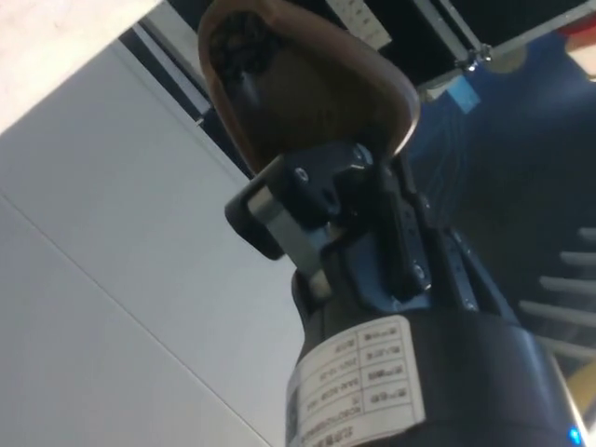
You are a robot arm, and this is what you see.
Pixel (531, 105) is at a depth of 2518 mm.
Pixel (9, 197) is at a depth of 1098 mm.
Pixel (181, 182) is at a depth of 1229 mm.
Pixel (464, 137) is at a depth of 2476 mm.
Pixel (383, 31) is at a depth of 1866 mm.
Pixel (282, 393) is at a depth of 1235 mm.
